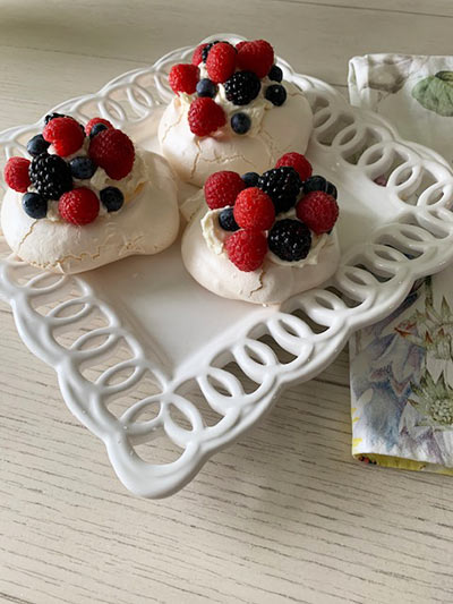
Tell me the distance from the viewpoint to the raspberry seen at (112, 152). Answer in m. 0.554 metres.
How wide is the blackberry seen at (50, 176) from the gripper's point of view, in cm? 2.1 centimetres.
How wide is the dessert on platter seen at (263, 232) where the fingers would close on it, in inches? 3.5 inches.
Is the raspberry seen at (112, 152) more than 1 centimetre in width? Yes.
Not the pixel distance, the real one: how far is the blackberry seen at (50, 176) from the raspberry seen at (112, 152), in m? 0.038 metres.
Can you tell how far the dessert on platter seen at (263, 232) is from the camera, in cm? 53.9 centimetres.
